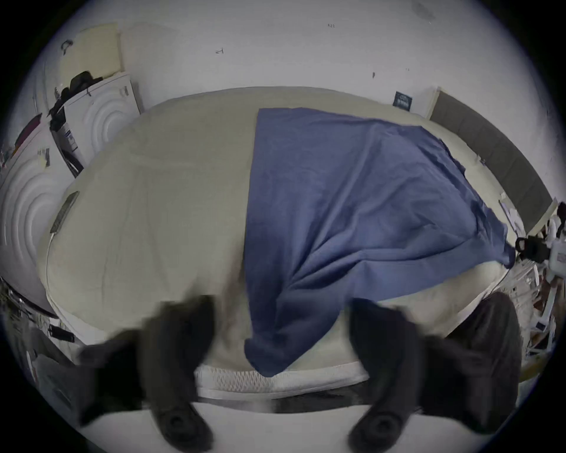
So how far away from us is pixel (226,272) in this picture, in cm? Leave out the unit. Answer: 14.4
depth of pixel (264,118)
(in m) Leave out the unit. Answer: 0.343
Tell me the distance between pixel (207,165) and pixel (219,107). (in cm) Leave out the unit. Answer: 36.5
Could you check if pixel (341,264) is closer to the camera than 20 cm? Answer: yep
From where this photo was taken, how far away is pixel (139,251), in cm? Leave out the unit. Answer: 14.8
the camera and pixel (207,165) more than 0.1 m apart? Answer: yep
